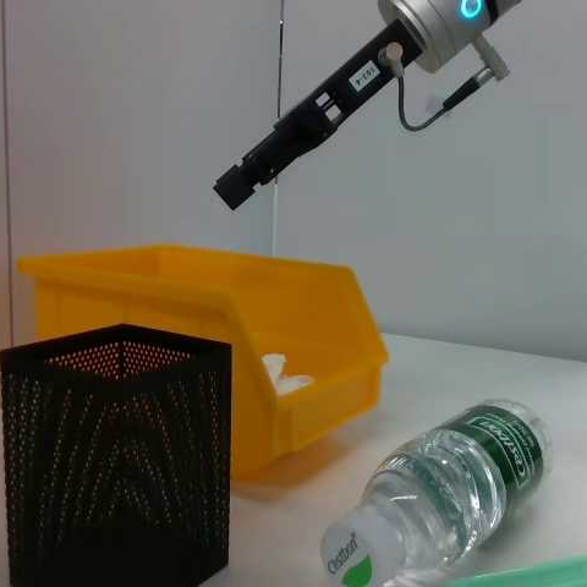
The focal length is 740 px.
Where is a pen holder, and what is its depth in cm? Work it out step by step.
Pixel: (118, 465)
Edges: (4, 456), (230, 456)
Apparent size = 230 - 4 = 226 px
Actual size ~ 9.7 cm
Distance = focal length * actual size / apparent size = 740 * 9.7 / 226 = 31.8 cm
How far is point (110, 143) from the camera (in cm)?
64.0
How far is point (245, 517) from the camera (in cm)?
41.3
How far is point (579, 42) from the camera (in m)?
0.76
